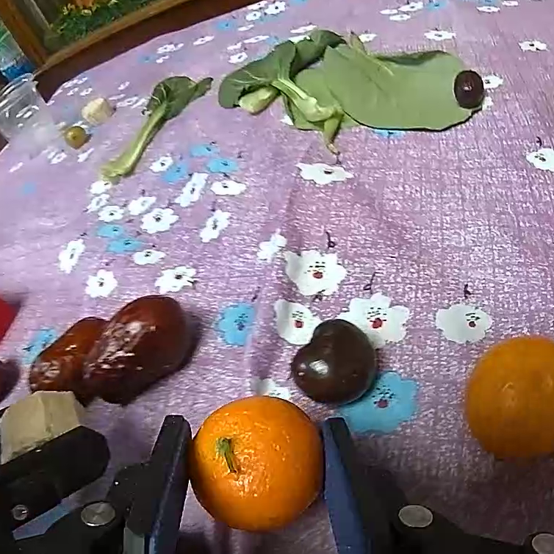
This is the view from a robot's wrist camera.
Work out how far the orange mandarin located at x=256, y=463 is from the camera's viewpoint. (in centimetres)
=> approx. 10 centimetres
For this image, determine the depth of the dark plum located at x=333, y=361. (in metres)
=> approx. 0.14 metres
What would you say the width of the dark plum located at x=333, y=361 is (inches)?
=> approx. 1 inch
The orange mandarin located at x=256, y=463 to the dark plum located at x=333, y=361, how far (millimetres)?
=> approx. 50 millimetres
